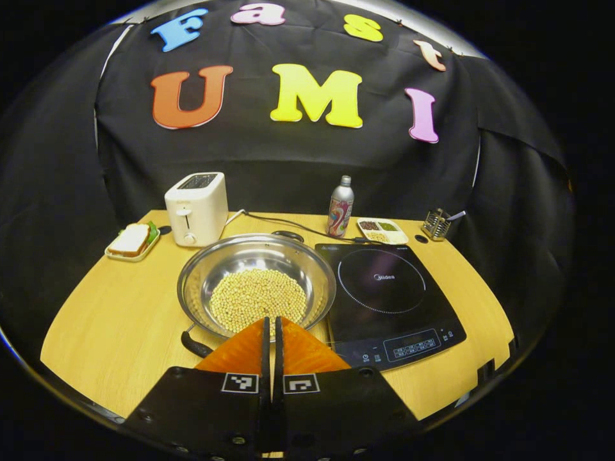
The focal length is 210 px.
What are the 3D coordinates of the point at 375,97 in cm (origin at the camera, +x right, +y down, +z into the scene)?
(29.1, -58.6, 60.8)

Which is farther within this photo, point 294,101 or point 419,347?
point 294,101

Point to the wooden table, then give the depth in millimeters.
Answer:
[120,326], 212 millimeters

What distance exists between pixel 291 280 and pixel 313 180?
48.8 centimetres

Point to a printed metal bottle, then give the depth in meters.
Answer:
[340,207], 0.541 meters

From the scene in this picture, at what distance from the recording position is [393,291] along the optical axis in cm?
34.5

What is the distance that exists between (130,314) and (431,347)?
1.767ft

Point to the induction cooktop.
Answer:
(386,294)

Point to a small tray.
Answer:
(139, 257)

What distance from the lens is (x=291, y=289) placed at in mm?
377

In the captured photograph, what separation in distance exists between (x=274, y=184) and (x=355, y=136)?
380mm

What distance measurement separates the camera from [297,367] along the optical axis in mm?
78

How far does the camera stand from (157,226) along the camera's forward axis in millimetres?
517

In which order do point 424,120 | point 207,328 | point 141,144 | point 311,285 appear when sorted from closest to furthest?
point 207,328 → point 311,285 → point 141,144 → point 424,120

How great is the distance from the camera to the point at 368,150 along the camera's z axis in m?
0.713

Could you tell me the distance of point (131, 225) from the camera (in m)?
0.428

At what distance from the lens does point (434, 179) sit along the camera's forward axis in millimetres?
759

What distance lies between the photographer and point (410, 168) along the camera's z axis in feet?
2.444

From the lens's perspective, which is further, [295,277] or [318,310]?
[295,277]

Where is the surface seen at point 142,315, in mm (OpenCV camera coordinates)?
(-297, 182, 254)

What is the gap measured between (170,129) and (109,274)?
0.593 m

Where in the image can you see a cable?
(276, 219)

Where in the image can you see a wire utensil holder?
[437, 223]
